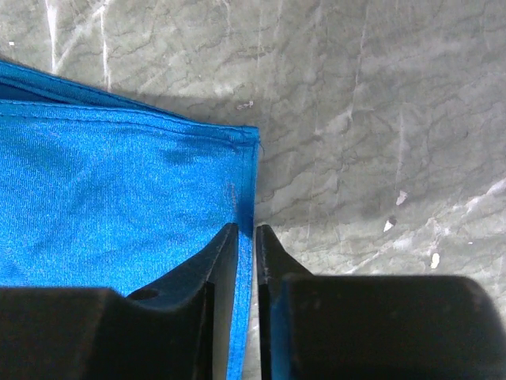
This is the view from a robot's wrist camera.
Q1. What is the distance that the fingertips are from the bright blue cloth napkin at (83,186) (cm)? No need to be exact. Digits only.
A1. 8

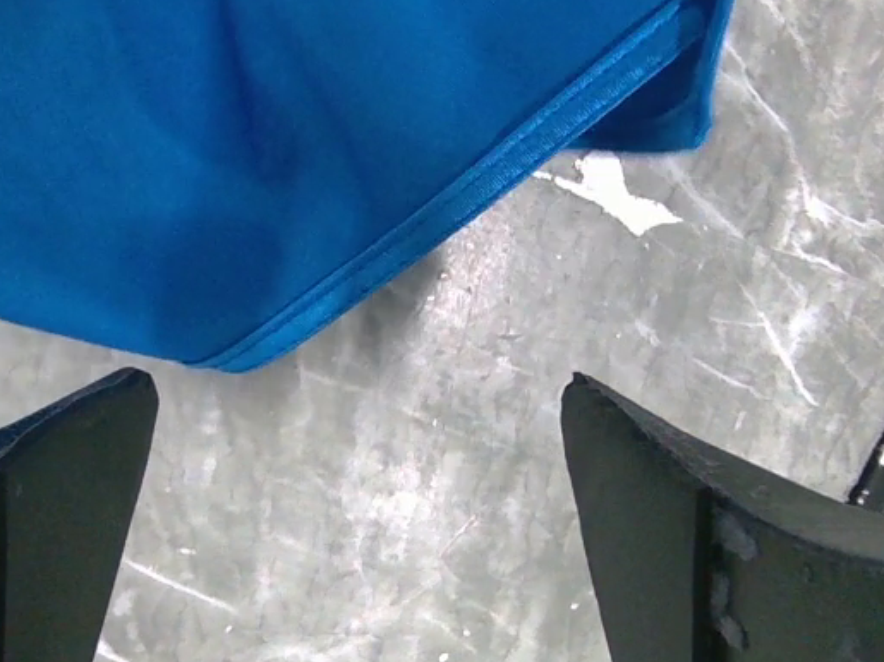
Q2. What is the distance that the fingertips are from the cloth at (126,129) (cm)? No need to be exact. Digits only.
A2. 7

